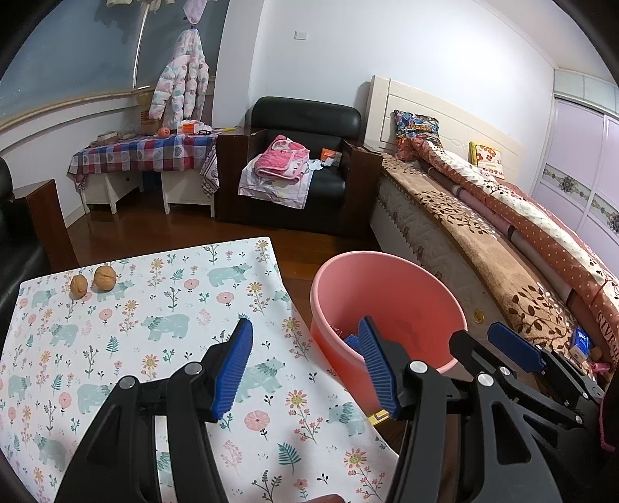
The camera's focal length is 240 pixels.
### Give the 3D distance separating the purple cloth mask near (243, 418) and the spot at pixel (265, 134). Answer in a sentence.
No purple cloth mask in view, so I can't say.

### How far apart are the spot at pixel (440, 176) and the spot at pixel (227, 182) in real space, point to point? Tell me briefly.
Estimated: 118.1 cm.

### Is there a checked side table in view?
yes

### Find the distance between the floral tablecloth near (154, 309) and the camera. Tell me briefly.
About 26.5 cm.

### Point to a black armchair, then give the depth in cm.
(305, 163), 130.2 cm

### The spot at pixel (286, 318) is how far from the spot at pixel (265, 228)? Tell me briefly.
Roughly 117.7 cm in a straight line.

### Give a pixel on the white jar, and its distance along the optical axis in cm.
I'd need a view that shows the white jar, and this one doesn't.

